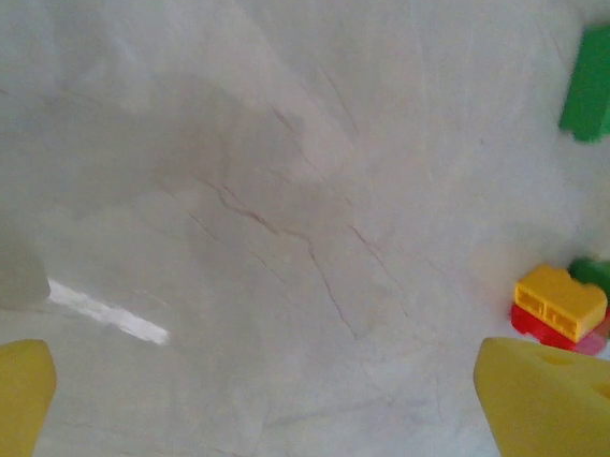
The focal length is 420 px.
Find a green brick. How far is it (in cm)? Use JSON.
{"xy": [589, 89], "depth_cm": 15.6}
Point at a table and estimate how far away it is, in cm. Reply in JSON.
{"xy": [245, 158], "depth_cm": 11.2}
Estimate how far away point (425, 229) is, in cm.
15.9
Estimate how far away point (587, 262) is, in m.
0.227
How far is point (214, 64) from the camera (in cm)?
9.8
